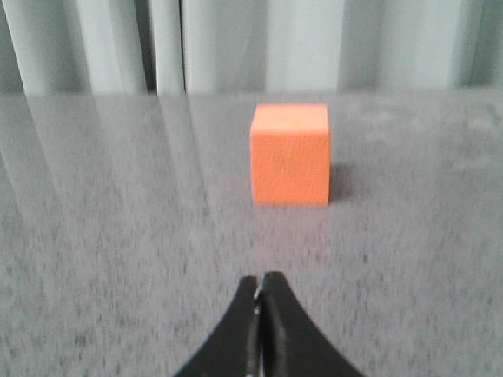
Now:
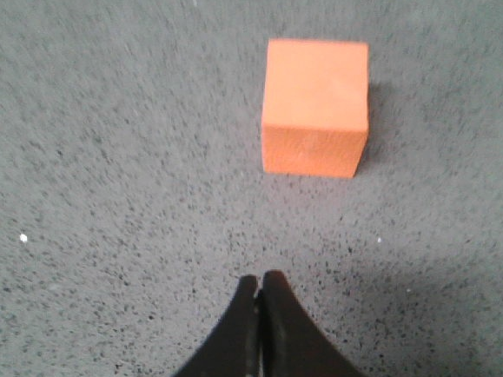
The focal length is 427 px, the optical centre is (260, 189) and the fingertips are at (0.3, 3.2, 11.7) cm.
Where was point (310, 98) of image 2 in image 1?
[286, 121]
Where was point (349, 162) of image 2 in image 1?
[322, 180]
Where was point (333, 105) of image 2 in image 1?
[303, 124]
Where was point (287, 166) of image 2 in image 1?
[272, 191]
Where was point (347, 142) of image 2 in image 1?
[317, 149]
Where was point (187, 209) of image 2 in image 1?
[189, 233]
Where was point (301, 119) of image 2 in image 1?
[279, 128]
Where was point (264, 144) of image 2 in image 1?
[252, 160]
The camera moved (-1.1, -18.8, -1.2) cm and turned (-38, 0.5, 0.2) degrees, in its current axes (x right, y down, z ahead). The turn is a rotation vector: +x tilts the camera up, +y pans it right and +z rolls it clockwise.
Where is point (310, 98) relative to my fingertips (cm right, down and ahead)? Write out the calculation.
Same point in image 1: (286, 121)
Lens distortion: small
Without the rotation = (286, 121) rotated by (38, -0.5, -0.2) degrees = (292, -270)
Shift in y = -270 - 98 = -368 px
Pixels from centre = -270 - 189 = -459 px
Depth = (focal length · move down - pixels from centre · move ahead) / shift = (427 · (-18.8) - (-459) · (-1.2)) / (-368) = (-8027.6 - 550.8) / (-368) = -8578.4 / (-368) = 23.3 cm
Right of the camera = (x - centre x) · depth / focal length = (310 - 260) · 23.3 / 427 = 2.7 cm
Down from the camera = (y - centre y) · depth / focal length = (98 - 189) · 23.3 / 427 = -5.0 cm
From the fingertips = (right, down, depth) - fingertips = (2.7, -5.0, 23.3) - (0.3, 3.2, 11.7) = (2.4, -8.2, 11.6) cm
Between the fingers? no
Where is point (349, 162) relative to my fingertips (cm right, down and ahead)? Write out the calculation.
Same point in image 1: (322, 180)
Lens distortion: small
Without the rotation = (322, 180) rotated by (38, -0.5, -0.2) degrees = (335, -159)
Shift in y = -159 - 162 = -321 px
Pixels from centre = -159 - 189 = -348 px
Depth = (focal length · move down - pixels from centre · move ahead) / shift = (427 · (-18.8) - (-348) · (-1.2)) / (-321) = (-8027.6 - 417.6) / (-321) = -8445.2 / (-321) = 26.3 cm
Right of the camera = (x - centre x) · depth / focal length = (349 - 260) · 26.3 / 427 = 5.5 cm
Down from the camera = (y - centre y) · depth / focal length = (162 - 189) · 26.3 / 427 = -1.7 cm
From the fingertips = (right, down, depth) - fingertips = (5.5, -1.7, 26.3) - (0.3, 3.2, 11.7) = (5.2, -4.9, 14.6) cm
Between the fingers? no
